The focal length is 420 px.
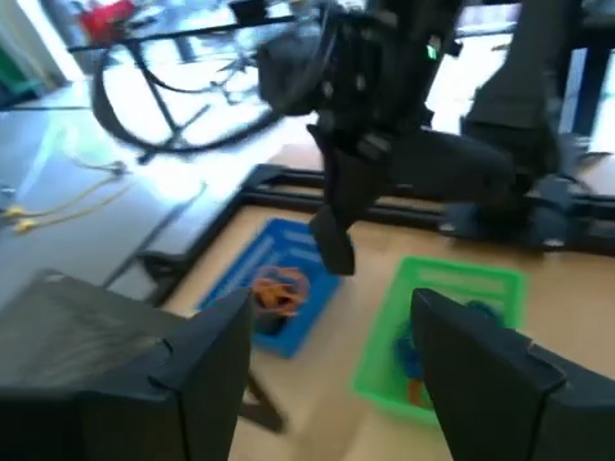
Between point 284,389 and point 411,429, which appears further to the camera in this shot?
point 284,389

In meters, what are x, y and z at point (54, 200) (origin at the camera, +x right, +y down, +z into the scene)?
(-1.631, -0.196, 2.622)

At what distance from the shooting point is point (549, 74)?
37.5 cm

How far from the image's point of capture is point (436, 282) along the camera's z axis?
1.377 ft

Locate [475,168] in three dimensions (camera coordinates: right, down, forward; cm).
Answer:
(8.8, -3.3, 22.2)

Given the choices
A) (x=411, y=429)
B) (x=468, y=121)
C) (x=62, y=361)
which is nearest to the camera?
(x=62, y=361)

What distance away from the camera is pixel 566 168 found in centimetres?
47.3

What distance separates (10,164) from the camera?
3217mm

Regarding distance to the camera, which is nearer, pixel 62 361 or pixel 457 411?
pixel 457 411

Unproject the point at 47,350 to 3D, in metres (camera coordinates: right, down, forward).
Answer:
(-0.197, 0.091, 0.305)

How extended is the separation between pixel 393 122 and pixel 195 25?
6.370 feet

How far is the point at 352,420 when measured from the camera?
14.54 inches

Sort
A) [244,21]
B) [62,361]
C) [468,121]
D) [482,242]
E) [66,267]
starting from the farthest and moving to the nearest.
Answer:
[66,267] → [244,21] → [482,242] → [468,121] → [62,361]

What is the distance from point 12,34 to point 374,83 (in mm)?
4892

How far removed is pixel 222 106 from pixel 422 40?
115.81 inches

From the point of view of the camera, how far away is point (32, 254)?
2.223 metres

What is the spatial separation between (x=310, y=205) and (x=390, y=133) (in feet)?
1.124

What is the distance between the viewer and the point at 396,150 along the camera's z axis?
0.772 feet

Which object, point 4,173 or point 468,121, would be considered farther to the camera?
point 4,173

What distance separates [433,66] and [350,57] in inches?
1.95

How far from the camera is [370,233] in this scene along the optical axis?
1.767ft

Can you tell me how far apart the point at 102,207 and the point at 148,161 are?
18.26 inches

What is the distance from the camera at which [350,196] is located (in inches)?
11.17
